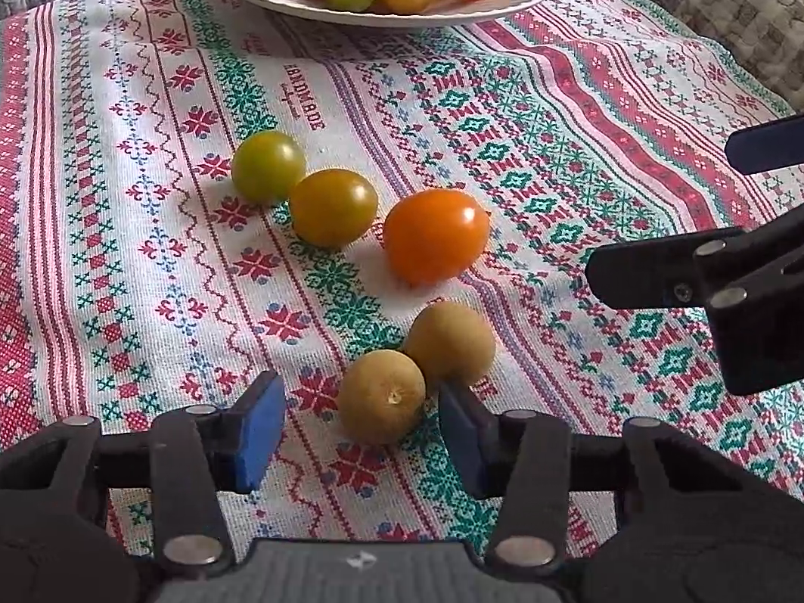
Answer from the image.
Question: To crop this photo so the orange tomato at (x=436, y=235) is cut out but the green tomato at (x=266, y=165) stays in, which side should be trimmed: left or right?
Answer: right

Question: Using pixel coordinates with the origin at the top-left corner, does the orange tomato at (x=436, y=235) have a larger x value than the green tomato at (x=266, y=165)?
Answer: yes

